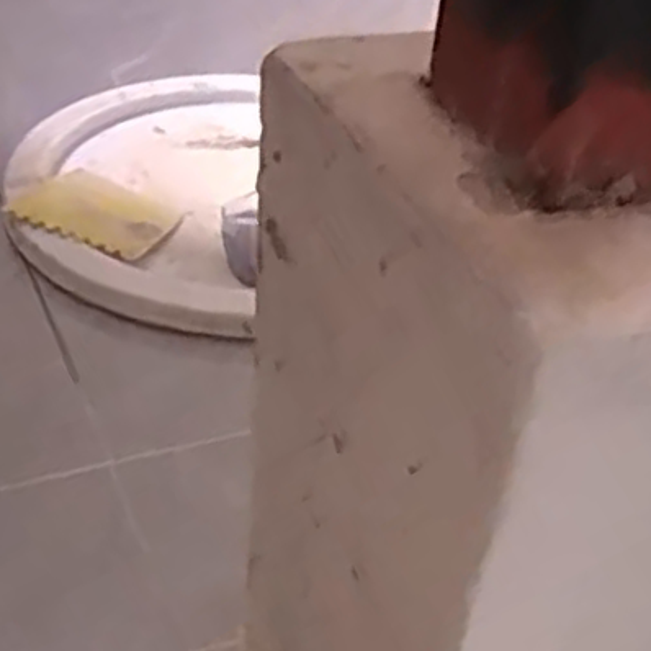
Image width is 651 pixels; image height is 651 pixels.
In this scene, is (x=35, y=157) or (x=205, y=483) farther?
(x=35, y=157)

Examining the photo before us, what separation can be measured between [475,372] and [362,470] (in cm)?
6.5

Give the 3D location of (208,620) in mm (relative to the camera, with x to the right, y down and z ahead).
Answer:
(-46, 116, 387)

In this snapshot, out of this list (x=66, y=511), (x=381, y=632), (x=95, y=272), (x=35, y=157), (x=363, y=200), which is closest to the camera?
(x=363, y=200)

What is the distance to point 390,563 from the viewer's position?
0.737ft

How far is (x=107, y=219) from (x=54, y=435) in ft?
0.530

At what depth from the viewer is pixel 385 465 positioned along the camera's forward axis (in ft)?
0.711

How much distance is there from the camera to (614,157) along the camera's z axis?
191mm

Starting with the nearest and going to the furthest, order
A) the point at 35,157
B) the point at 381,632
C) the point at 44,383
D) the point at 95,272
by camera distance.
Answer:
1. the point at 381,632
2. the point at 44,383
3. the point at 95,272
4. the point at 35,157

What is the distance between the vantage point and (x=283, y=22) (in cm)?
103.1

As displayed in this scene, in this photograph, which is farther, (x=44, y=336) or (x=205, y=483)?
(x=44, y=336)

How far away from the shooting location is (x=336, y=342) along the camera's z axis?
9.05 inches

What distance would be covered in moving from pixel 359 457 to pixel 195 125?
0.528 m

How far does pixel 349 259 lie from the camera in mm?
213

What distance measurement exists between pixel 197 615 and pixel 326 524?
15.3 cm

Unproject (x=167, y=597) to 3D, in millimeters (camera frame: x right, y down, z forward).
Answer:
(-64, 110, 397)

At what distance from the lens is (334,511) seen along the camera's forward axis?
0.831ft

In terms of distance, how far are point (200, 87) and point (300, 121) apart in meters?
0.541

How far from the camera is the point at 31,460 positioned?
1.485 ft

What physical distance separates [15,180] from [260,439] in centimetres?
37.7

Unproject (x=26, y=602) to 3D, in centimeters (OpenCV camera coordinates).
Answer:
(-11.9, 11.1, 39.0)

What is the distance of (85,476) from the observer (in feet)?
1.463

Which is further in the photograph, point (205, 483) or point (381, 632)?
point (205, 483)
